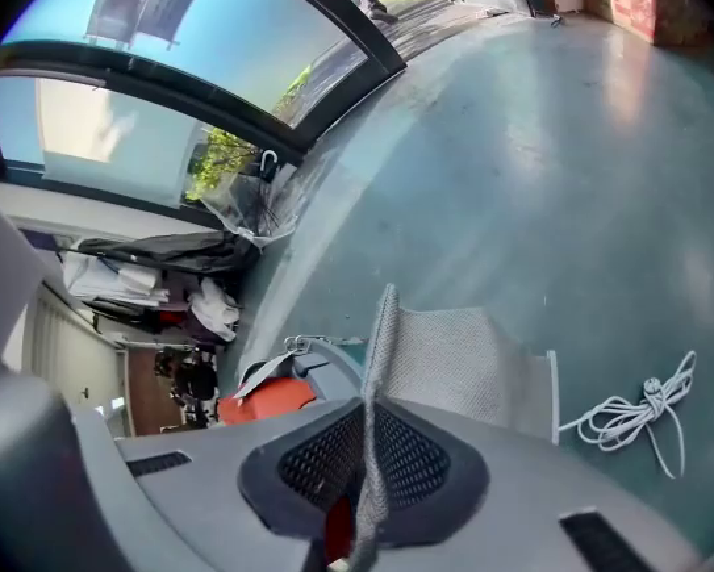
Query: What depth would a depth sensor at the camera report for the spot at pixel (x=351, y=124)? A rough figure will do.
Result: It's roughly 0.84 m from the lens.
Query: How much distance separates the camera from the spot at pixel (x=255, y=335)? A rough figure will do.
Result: Estimated at 1.13 m.
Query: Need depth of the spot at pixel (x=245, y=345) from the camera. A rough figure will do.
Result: Depth: 1.25 m.
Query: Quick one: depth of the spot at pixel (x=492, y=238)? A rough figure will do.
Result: Maybe 0.38 m.
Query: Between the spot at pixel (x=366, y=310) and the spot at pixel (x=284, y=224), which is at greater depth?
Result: The more distant is the spot at pixel (x=284, y=224).
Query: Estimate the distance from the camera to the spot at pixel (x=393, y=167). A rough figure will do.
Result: Close to 0.61 m.
